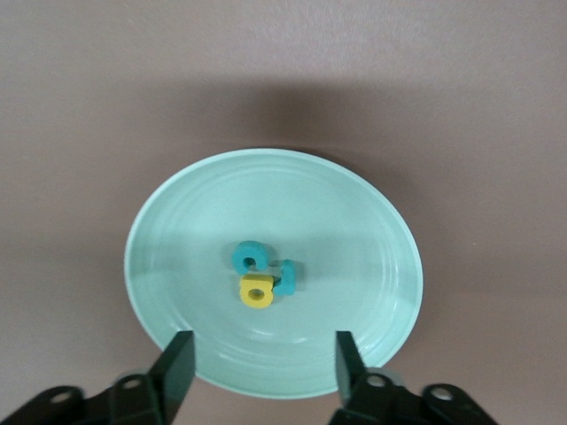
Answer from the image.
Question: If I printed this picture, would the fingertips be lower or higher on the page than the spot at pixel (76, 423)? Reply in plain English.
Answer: In the picture, the fingertips appear higher than the spot at pixel (76, 423).

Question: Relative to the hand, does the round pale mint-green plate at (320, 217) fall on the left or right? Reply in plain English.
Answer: The side of the gripper that the round pale mint-green plate at (320, 217) is on is the right.

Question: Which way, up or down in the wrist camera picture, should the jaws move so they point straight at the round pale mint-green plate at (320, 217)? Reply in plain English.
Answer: Going by the hand-eye camera, the hand must shift toward the round pale mint-green plate at (320, 217) up.

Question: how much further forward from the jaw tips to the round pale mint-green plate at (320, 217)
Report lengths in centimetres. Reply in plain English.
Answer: Moving straight along its axis, the tool tip reaches the level of the round pale mint-green plate at (320, 217) after 6.6 cm.

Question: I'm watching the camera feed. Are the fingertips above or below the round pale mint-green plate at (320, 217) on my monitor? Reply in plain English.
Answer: In the camera image, the fingertips are below the round pale mint-green plate at (320, 217).

